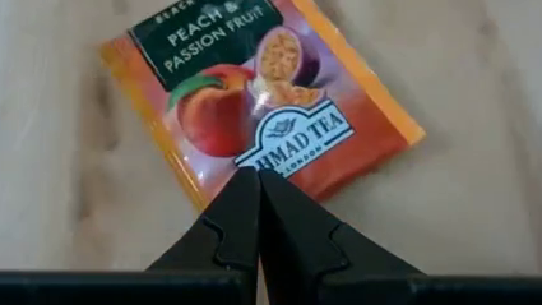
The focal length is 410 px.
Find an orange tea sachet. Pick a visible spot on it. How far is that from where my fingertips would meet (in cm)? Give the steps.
Where the fingertips would meet: at (264, 191), depth ~ 11.0 cm
Orange tea sachet: at (258, 95), depth ~ 12.1 cm
Ahead = object depth - fingertip depth = 12.1 - 11.0 = 1.1 cm
Right of the fingertips ~ -0.1 cm
Down from the fingertips ~ -2.6 cm
Straight-line distance = sqrt(ahead**2 + right**2 + down**2) = sqrt(1.1**2 + (-0.1)**2 + (-2.6)**2) = 2.8 cm
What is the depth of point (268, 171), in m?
0.10
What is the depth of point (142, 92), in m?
0.12
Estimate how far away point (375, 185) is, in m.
0.12
